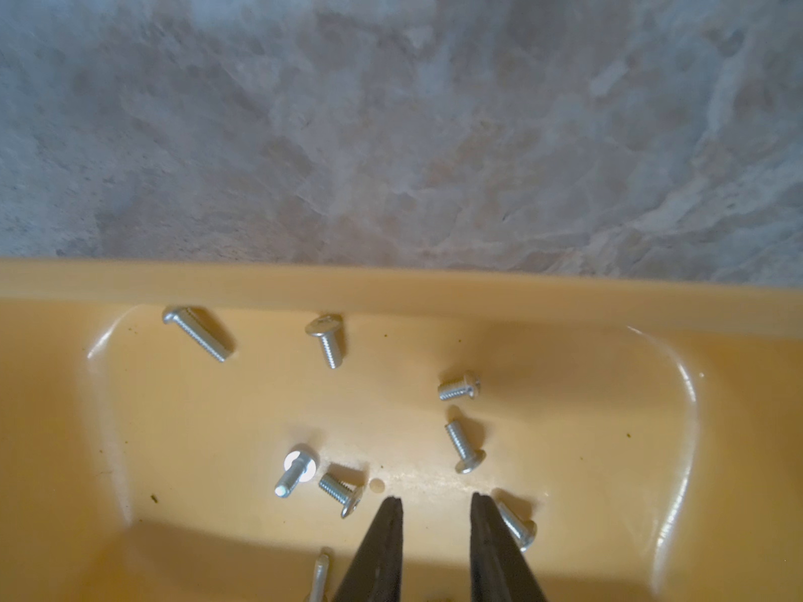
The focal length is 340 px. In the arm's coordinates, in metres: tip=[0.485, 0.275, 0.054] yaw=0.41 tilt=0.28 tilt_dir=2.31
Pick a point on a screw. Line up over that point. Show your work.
Screw: pixel (472, 458)
Spot straight below the gripper: (446, 449)
Error right in the image ~ 0.009 m
Error up in the image ~ -0.003 m
Image right, in the arm's axes = (cos(yaw), sin(yaw)) = (cos(0.41), sin(0.41)) = (0.917, 0.399)
Image up, in the arm's axes = (-sin(yaw), cos(yaw)) = (-0.399, 0.917)
Move = error right * image right + error up * image up = 0.009 * (0.917, 0.399) + (-0.003) * (-0.399, 0.917) = (0.009, 0.001) m
Goal = tip + move = (0.485, 0.275) + (0.009, 0.001) = (0.494, 0.276) m
Distance to move = sqrt(0.009**2 + 0.001**2) = 0.009 m
Lined up to begin with (within 0.02 m)? 0.009 < 0.02, so yes
